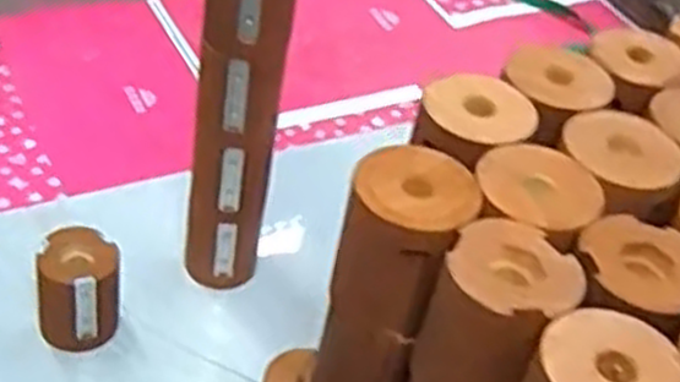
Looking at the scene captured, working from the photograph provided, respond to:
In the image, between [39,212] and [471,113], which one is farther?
[39,212]

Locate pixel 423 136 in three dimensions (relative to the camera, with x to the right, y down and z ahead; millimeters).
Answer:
(56, -37, 662)

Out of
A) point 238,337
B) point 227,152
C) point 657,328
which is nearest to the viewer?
point 657,328

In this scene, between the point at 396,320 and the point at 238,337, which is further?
the point at 238,337

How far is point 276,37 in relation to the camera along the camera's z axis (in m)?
0.833

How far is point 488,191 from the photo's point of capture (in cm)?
60.3

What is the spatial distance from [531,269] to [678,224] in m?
0.119

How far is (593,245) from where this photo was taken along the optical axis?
0.584 metres

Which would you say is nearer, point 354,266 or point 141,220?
point 354,266

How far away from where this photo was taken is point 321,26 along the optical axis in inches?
56.29

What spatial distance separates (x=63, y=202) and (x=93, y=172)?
0.065 meters

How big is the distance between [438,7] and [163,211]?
0.636 meters

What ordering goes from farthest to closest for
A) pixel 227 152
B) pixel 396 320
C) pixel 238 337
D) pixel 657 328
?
pixel 238 337
pixel 227 152
pixel 396 320
pixel 657 328

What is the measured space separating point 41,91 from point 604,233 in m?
0.868

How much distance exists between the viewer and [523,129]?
2.165 ft

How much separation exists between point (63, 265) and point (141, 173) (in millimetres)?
258

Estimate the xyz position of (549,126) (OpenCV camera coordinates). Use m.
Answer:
(0.141, -0.043, 0.667)

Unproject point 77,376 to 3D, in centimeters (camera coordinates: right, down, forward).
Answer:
(-26.3, 18.6, 93.9)

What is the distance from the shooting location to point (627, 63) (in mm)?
749

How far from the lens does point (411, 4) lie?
4.993ft

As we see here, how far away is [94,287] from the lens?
2.901ft

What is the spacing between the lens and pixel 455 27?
4.965ft

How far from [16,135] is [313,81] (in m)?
0.411
